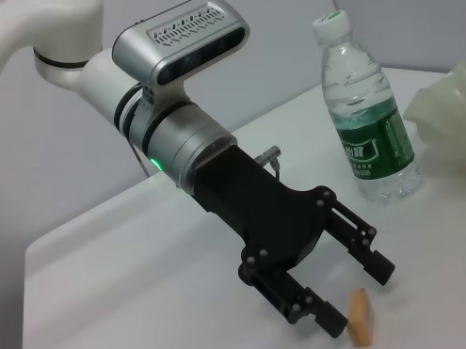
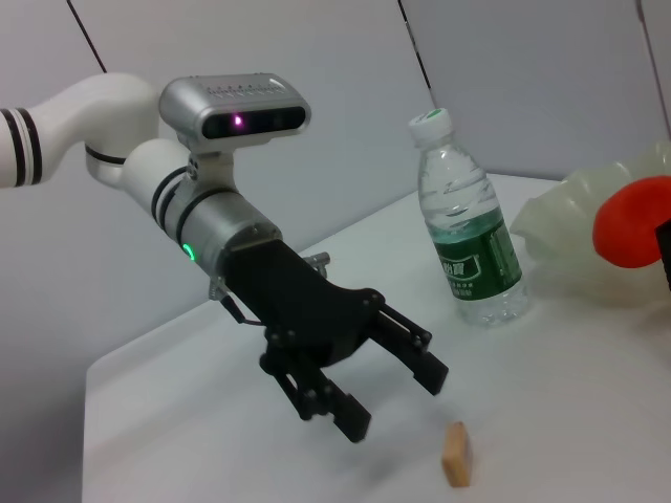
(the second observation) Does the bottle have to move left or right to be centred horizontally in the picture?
left
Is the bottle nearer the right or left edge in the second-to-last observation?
right
